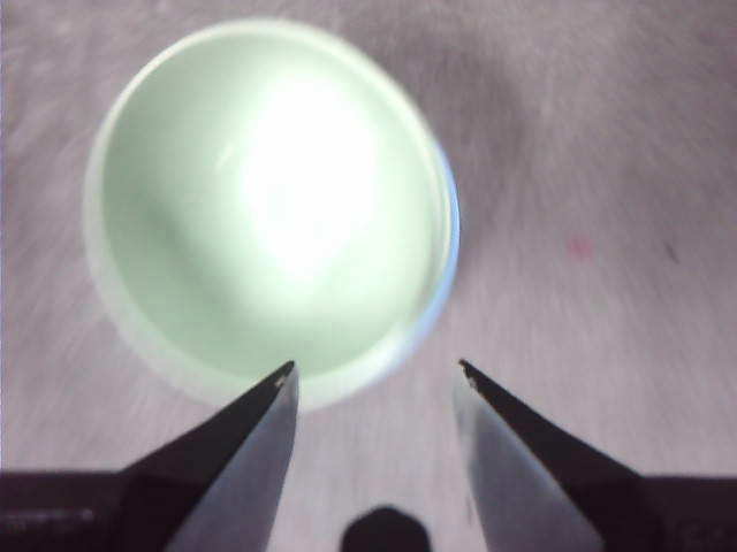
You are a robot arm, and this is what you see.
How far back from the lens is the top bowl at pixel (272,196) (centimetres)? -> 25.3 cm.
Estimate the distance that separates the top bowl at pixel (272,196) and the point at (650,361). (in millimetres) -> 187 mm.
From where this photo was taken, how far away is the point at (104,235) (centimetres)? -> 19.8 cm.
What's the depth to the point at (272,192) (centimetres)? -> 25.3 cm.
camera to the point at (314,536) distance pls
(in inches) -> 10.2 in.
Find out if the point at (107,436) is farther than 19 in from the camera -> No.
